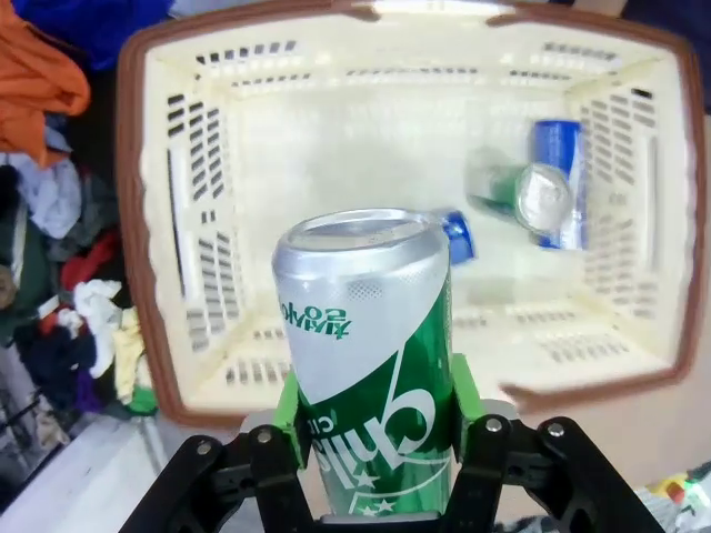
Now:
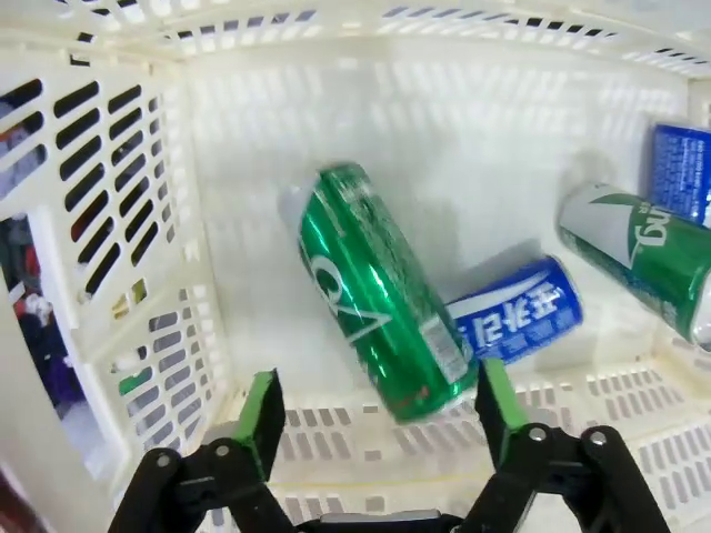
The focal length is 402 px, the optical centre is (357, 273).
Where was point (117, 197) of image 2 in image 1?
[208, 161]
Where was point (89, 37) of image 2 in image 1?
[200, 77]
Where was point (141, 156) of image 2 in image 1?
[218, 146]
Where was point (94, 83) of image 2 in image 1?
[201, 102]
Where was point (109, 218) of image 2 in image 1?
[205, 169]
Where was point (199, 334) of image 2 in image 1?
[239, 260]
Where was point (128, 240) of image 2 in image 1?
[211, 185]
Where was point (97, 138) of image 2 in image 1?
[201, 129]
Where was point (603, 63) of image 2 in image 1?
[492, 89]
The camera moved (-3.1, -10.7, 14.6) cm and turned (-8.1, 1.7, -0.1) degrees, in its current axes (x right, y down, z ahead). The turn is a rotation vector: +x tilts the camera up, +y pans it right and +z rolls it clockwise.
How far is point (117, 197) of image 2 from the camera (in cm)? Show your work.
Same point in image 1: (208, 161)
Lens distortion: too large to triangulate
Depth by eye ≈ 15.4 cm
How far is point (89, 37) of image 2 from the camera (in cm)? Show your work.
Same point in image 1: (200, 77)
Lens distortion: too large to triangulate
Depth by eye ≈ 11.7 cm
